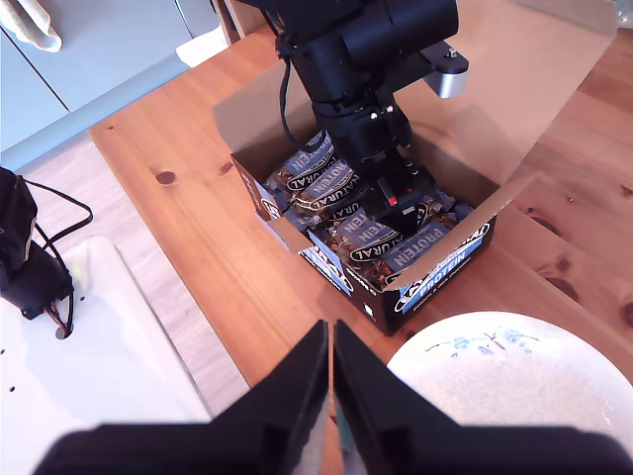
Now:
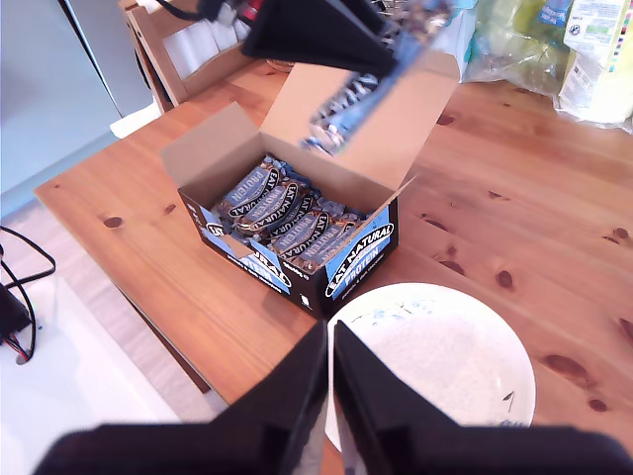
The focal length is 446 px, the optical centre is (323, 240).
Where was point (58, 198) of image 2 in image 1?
[111, 142]
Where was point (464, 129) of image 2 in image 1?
[592, 92]
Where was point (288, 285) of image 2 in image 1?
[350, 289]
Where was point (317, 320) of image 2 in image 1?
[382, 332]
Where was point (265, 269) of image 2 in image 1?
[324, 264]
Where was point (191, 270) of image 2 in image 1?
[243, 247]
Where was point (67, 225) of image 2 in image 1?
[119, 175]
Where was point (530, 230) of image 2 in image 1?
out of view
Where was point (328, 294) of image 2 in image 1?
[398, 308]
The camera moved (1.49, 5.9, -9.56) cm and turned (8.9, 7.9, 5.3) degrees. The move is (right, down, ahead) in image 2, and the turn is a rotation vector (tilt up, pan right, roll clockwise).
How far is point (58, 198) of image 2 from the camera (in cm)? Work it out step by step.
In image 1: (111, 142)
Lens distortion: small
Without the rotation = (111, 142) rotated by (-8.9, -7.9, -5.3) degrees = (29, 232)
Shift in y = 232 - 198 = 34 px
Pixels from centre = 232 - 240 = -8 px
Depth = (focal length * move down - pixels from centre * move ahead) / shift = (446 * 5.9 - (-8) * (-9.56)) / 34 = (2631.4 - 76.48) / 34 = 2554.92 / 34 = 75.1 cm
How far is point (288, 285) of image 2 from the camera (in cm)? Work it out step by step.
In image 1: (350, 289)
Lens distortion: small
Without the rotation = (350, 289) rotated by (-8.9, -7.9, -5.3) degrees = (296, 361)
Shift in y = 361 - 285 = 76 px
Pixels from centre = 361 - 240 = 121 px
Depth = (focal length * move down - pixels from centre * move ahead) / shift = (446 * 5.9 - 121 * (-9.56)) / 76 = (2631.4 - (-1156.76)) / 76 = 3788.16 / 76 = 49.8 cm
